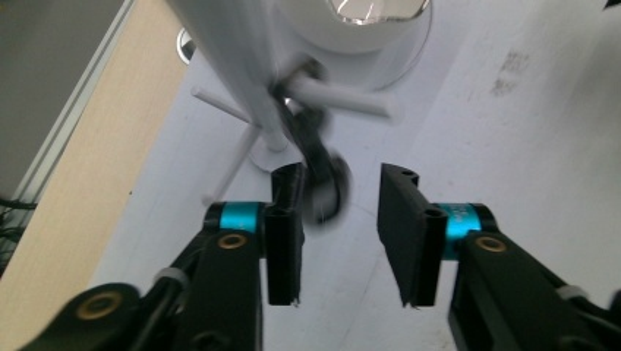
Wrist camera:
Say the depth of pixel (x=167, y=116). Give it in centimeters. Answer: 31.2
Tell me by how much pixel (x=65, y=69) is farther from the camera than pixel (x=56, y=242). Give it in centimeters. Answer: 59.1
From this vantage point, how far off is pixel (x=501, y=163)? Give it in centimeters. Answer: 31.1
